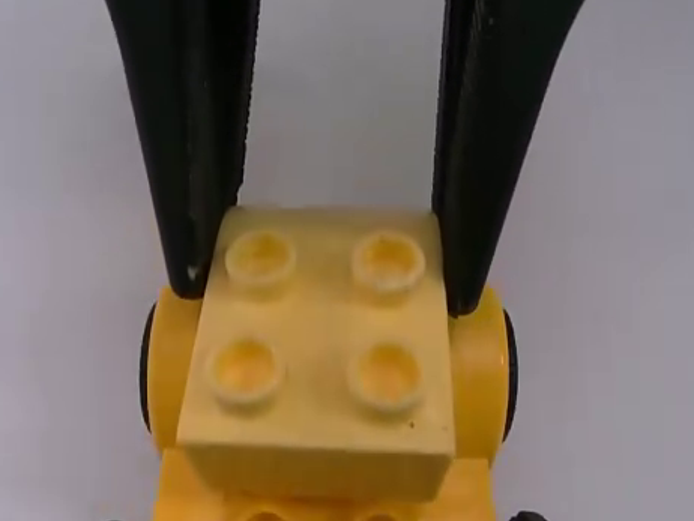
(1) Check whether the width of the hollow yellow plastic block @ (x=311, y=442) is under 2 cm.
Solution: No
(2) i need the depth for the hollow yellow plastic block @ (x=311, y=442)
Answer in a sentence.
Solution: Seen from the camera, the hollow yellow plastic block @ (x=311, y=442) lies at a depth of 7 cm.
